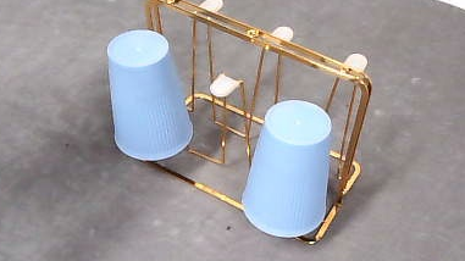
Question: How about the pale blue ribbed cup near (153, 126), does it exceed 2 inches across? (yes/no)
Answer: yes

